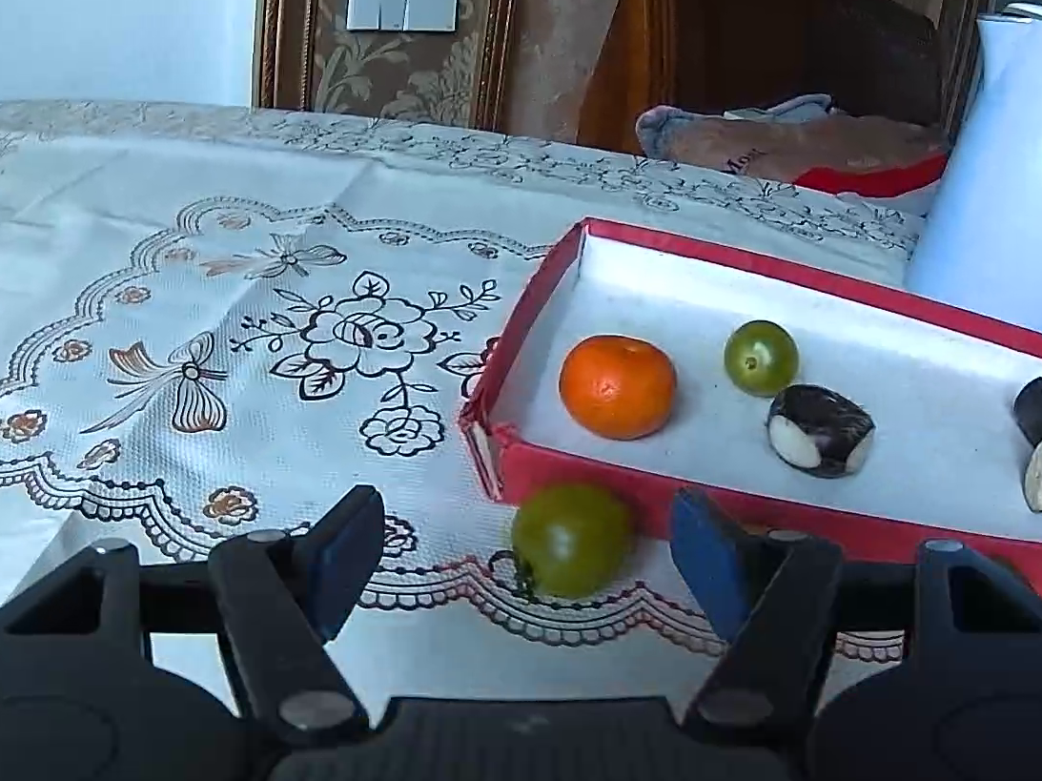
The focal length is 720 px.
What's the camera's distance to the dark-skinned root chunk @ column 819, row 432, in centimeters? about 25 cm
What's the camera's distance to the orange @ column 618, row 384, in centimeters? about 25 cm
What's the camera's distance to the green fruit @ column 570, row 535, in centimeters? about 19 cm
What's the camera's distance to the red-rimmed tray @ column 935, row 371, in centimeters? about 35 cm
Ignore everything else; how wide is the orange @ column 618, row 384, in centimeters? about 4 cm
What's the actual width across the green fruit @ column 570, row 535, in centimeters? about 3 cm
